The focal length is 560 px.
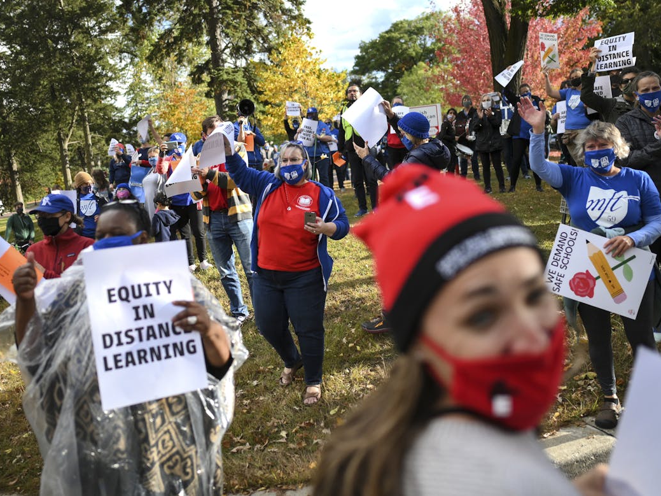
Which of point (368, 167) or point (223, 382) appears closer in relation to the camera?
point (223, 382)

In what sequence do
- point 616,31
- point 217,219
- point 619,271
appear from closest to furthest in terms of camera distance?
point 619,271
point 217,219
point 616,31

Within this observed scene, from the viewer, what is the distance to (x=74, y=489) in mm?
2433

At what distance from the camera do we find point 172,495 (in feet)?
8.31

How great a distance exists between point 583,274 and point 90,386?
3.26 m

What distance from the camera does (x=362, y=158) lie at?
18.5ft

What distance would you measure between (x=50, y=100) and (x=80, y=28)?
4.57 metres

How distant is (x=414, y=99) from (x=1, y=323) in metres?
42.6

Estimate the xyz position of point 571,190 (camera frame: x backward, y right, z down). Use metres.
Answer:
(-4.10, 1.75, -0.42)

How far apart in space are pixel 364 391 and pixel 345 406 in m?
0.29

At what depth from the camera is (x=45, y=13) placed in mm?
30491

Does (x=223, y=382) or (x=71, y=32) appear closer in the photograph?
(x=223, y=382)

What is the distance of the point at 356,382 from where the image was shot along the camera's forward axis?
5.15 meters

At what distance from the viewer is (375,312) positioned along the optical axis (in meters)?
6.80

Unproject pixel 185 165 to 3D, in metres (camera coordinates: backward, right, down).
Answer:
(-5.79, -1.53, -0.86)

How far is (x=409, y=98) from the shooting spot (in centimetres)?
4333

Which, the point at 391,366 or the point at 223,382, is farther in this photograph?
the point at 391,366

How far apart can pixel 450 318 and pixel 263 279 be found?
385 cm

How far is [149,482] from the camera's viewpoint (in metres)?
2.47

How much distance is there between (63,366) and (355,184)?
10123 mm

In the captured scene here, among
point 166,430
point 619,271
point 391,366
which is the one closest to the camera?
point 166,430

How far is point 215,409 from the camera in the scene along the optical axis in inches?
109

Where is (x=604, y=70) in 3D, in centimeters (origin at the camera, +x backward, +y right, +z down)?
(-745, 361, -233)
